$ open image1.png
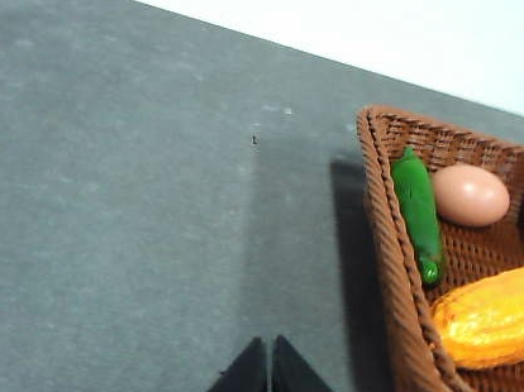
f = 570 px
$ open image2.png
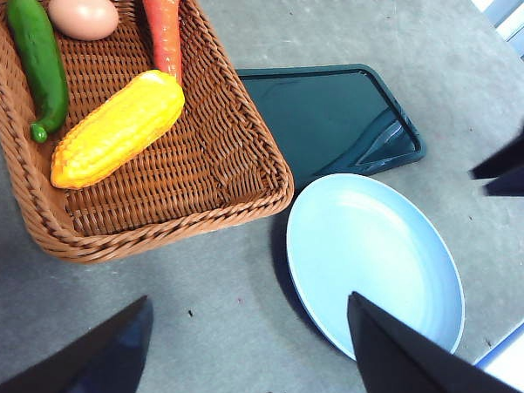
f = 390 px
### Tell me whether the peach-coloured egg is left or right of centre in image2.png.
left

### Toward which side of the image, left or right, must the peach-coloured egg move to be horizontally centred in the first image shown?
left

